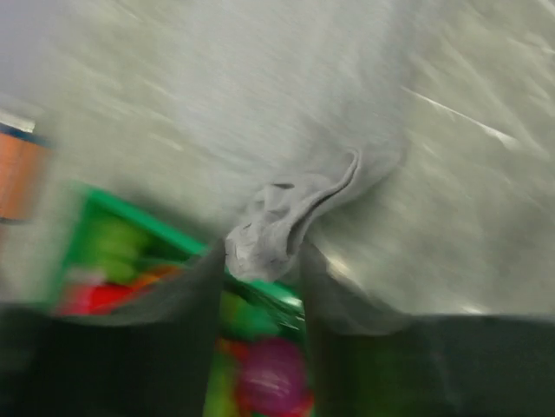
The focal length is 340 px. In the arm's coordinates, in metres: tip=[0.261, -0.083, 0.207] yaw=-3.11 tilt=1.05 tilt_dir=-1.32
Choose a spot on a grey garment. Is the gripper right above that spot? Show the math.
Grey garment: at (340, 182)
Spot straight below the gripper: (345, 254)
Error right in the picture: about 0.002 m
Error up in the picture: about 0.066 m
Picture right, in the arm's axes = (cos(yaw), sin(yaw)) = (cos(-3.11), sin(-3.11)) = (-1.000, -0.032)
Picture up, in the arm's axes = (-sin(yaw), cos(yaw)) = (0.032, -1.000)
Move = error right * picture right + error up * picture up = 0.002 * (-1.000, -0.032) + 0.066 * (0.032, -1.000) = (0.000, -0.066) m
New position = tip + move = (0.261, -0.083) + (0.000, -0.066) = (0.261, -0.149) m
Distance to move = sqrt(0.000^2 + (-0.066)^2) = 0.066 m
Lined up (within 0.02 m)? 0.066 >= 0.02, so no
